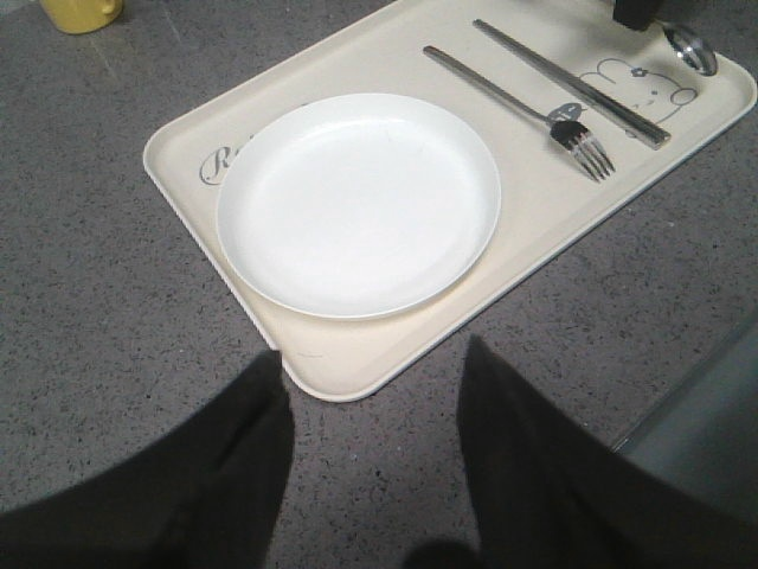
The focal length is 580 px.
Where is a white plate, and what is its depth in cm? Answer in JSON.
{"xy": [359, 204], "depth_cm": 38.8}
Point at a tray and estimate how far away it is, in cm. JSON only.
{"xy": [338, 360], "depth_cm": 33.0}
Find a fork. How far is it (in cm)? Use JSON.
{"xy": [572, 135], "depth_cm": 38.5}
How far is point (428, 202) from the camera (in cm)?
38.3
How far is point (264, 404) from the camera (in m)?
0.099
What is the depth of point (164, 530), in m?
0.062
